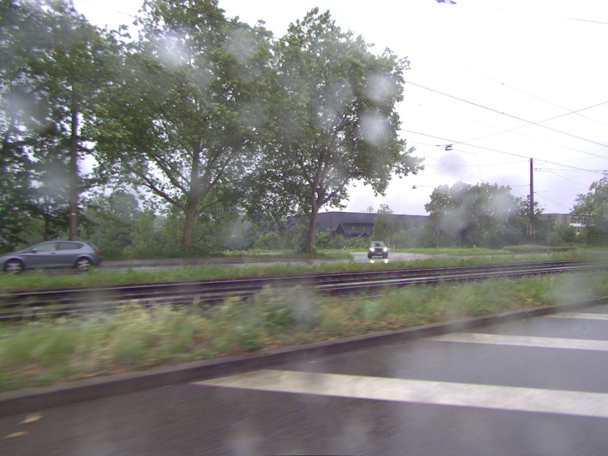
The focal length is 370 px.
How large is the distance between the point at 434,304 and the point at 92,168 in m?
31.0

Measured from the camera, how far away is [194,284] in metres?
10.9

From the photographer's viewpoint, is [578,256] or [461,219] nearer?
[578,256]

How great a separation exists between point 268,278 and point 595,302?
8.54 meters

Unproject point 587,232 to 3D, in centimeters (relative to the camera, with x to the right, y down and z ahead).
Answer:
(5579, 89, 7224)

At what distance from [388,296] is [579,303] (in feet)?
15.5

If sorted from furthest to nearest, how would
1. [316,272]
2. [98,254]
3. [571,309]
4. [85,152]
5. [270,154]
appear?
[270,154], [85,152], [98,254], [316,272], [571,309]

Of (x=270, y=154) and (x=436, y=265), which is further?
(x=270, y=154)

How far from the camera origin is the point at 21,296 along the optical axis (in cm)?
878

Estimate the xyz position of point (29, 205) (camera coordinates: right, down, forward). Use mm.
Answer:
(-19081, -1477, 26486)

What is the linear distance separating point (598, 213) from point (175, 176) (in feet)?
248

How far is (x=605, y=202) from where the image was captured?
6754cm

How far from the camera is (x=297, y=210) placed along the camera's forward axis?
40194 mm

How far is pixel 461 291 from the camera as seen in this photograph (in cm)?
672

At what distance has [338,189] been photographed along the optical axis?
39.3m

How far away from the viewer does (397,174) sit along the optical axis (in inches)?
1167

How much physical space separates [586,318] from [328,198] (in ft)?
99.4

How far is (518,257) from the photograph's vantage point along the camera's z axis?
21088mm

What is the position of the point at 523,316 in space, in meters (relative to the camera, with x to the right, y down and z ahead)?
(3.91, 1.52, 6.57)

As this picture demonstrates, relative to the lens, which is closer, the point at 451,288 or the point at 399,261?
the point at 451,288

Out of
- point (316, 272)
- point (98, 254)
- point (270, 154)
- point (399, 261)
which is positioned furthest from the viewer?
point (270, 154)

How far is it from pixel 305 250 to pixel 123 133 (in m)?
17.7

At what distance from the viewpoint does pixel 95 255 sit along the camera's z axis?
723 inches
